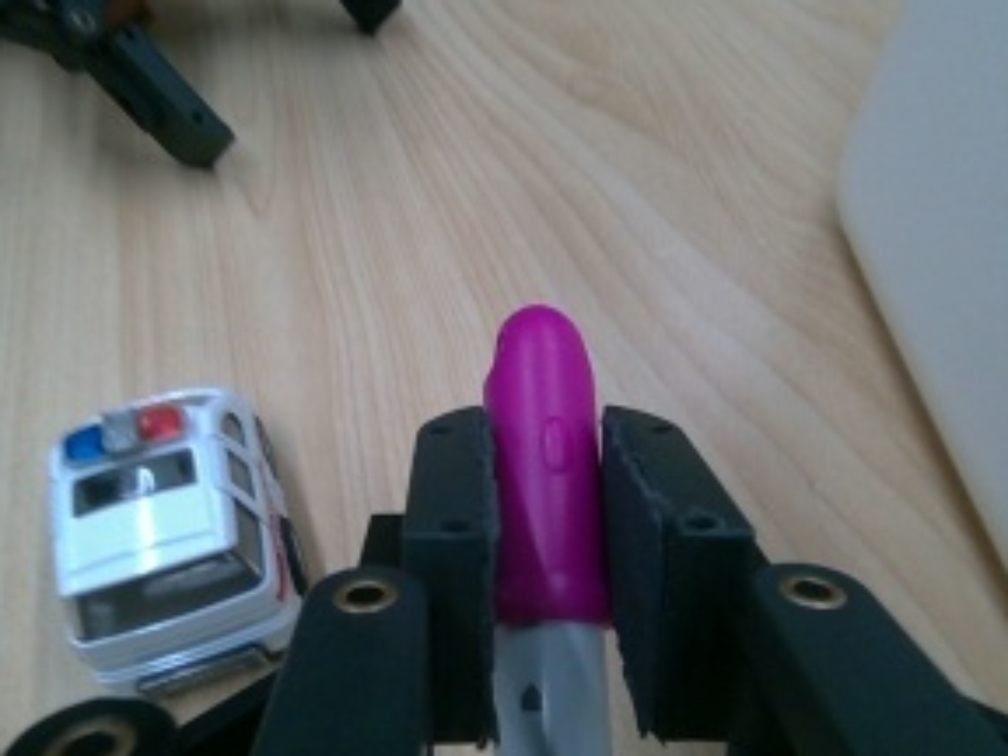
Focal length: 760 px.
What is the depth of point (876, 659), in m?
0.059
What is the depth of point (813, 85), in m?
0.268
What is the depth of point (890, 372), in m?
0.193
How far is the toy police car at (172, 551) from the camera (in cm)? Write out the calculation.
Real span ≈ 5.0 cm
Edge pixels: (130, 404), (206, 670)
Span in pixels = √((206 − 130)² + (670 − 404)²) = 277 px
Distance from the camera = focal length × real span ÷ span in pixels = 760 × 5.0 ÷ 277 = 13.7 cm
